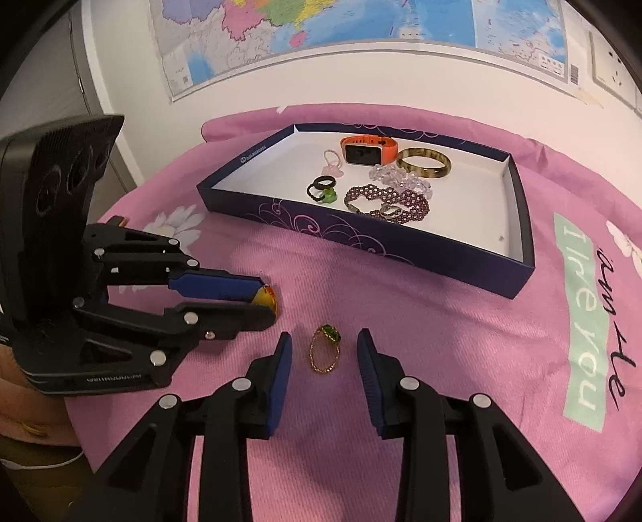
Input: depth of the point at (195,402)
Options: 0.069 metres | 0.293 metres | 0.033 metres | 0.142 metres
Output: 0.069 metres
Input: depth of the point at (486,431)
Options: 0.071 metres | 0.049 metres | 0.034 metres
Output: 0.049 metres
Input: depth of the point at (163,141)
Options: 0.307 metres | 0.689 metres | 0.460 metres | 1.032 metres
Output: 0.689 metres
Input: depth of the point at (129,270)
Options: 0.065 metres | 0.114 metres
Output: 0.114 metres
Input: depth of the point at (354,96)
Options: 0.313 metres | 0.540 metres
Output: 0.313 metres
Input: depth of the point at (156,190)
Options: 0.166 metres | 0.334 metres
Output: 0.334 metres
